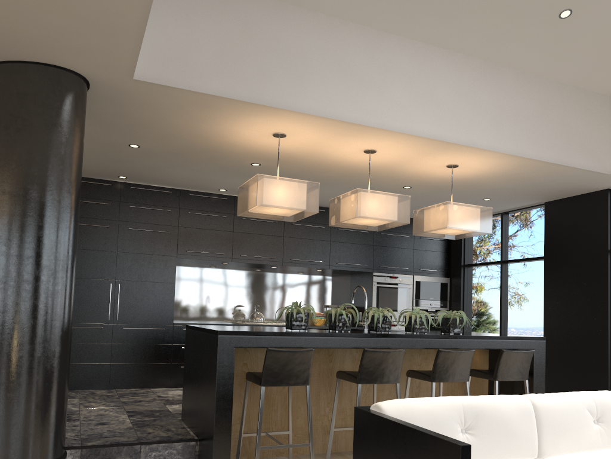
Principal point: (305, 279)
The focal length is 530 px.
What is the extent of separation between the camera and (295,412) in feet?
14.8

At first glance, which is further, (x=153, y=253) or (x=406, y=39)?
(x=153, y=253)

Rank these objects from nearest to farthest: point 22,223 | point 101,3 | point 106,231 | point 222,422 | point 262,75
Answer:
1. point 101,3
2. point 22,223
3. point 222,422
4. point 262,75
5. point 106,231

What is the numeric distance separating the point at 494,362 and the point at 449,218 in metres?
1.56

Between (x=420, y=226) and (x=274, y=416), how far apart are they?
2344mm

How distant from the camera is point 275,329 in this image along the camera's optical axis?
4.45 m

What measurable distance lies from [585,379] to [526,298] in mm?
1361

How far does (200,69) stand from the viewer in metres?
3.72

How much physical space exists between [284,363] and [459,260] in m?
5.19

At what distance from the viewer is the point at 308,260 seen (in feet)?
24.2

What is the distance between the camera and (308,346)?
13.0 ft

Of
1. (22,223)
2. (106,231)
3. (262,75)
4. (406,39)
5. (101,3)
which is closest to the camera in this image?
(101,3)

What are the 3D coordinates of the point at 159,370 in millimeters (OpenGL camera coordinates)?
(-1803, -1120, -6511)

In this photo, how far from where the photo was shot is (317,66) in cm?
409

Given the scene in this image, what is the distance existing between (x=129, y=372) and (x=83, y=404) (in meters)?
1.10

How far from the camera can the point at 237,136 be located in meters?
4.63

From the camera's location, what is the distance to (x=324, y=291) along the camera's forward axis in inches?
324

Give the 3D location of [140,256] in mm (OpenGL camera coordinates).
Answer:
(-2030, 287, -6480)

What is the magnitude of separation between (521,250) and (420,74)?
3611 millimetres

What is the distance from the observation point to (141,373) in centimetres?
643

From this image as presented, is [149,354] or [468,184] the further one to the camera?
[149,354]

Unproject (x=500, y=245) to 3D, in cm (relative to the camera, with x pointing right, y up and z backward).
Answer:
(277, 48, -748)
